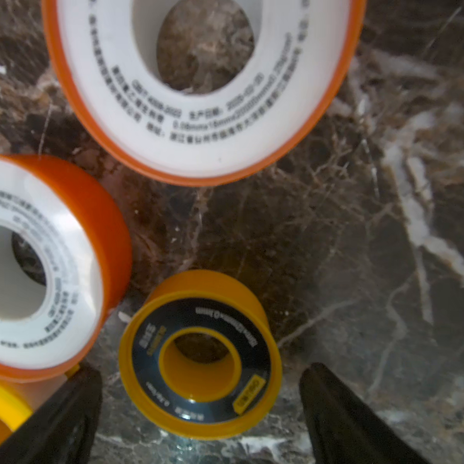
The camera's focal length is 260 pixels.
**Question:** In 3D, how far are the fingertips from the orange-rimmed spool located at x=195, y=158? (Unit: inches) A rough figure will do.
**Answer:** about 3 in

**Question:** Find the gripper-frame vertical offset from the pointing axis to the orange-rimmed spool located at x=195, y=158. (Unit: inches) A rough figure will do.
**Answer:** 3 in up

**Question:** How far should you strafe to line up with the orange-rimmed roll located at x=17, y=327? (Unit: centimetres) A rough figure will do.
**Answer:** 6 cm left

